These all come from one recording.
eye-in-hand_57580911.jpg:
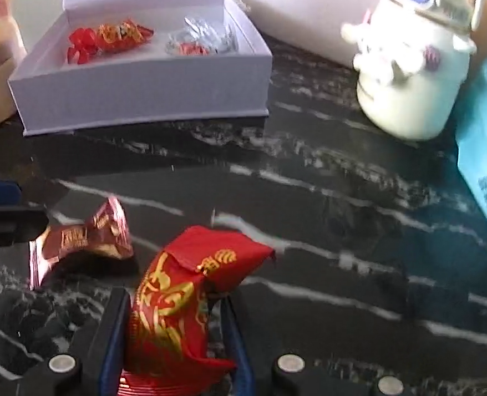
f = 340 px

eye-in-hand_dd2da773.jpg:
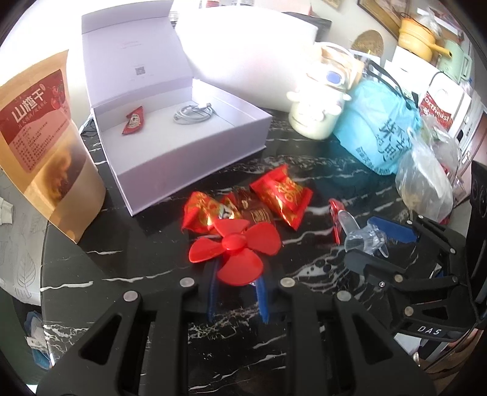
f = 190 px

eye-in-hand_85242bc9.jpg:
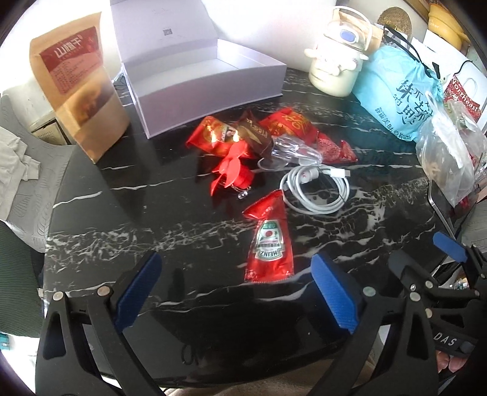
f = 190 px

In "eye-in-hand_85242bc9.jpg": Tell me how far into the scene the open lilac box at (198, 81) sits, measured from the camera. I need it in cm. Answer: 18.4 cm.
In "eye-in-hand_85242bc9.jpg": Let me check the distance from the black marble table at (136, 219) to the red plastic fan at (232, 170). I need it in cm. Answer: Looks like 9.7 cm.
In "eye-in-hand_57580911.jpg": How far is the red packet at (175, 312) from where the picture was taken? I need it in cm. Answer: The camera is 8.6 cm from the red packet at (175, 312).
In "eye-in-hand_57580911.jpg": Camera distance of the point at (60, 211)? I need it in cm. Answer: 20.7 cm, roughly.
